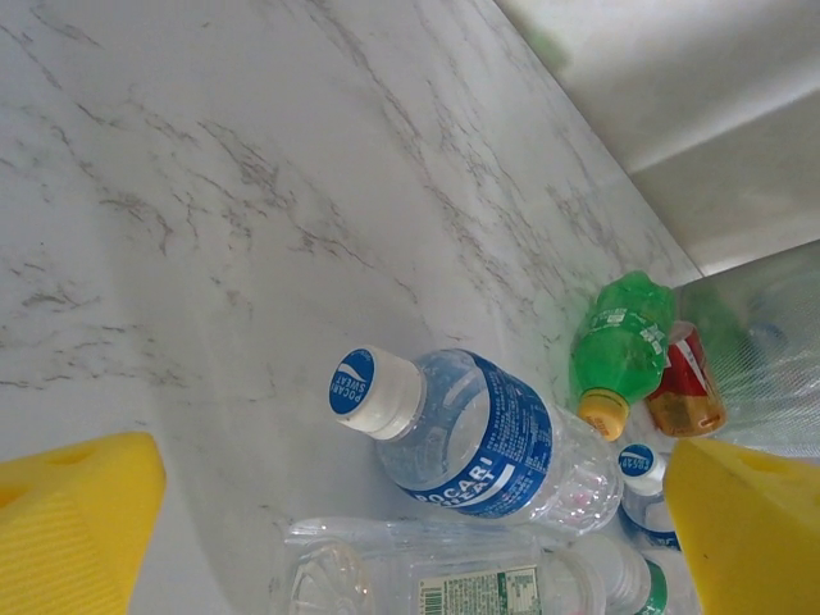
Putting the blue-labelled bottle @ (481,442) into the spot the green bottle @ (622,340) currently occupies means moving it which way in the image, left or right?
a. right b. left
a.
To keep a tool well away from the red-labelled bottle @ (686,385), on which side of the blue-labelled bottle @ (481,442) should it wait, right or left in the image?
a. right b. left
b.
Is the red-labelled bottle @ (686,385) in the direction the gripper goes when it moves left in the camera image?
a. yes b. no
b.
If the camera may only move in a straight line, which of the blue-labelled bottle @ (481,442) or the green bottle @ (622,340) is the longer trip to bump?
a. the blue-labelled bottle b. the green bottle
b.
